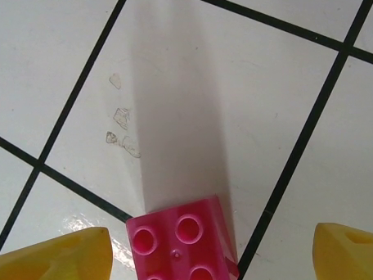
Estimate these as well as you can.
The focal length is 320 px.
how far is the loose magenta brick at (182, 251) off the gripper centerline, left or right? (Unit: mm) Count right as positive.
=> -9
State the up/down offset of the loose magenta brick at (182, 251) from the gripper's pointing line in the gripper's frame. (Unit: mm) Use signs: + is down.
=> +15
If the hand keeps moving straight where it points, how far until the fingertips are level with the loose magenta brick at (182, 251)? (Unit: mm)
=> 10
